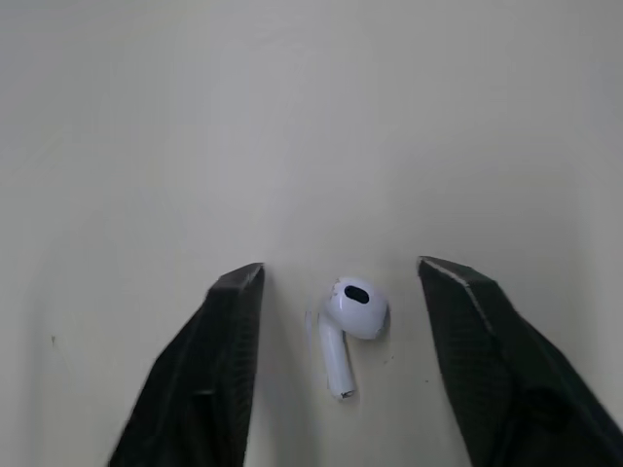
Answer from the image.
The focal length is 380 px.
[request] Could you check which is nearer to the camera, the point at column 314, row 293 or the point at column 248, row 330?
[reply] The point at column 248, row 330.
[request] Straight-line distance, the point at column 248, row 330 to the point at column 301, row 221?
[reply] 1.5 in.
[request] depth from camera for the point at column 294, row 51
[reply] 4.5 in.
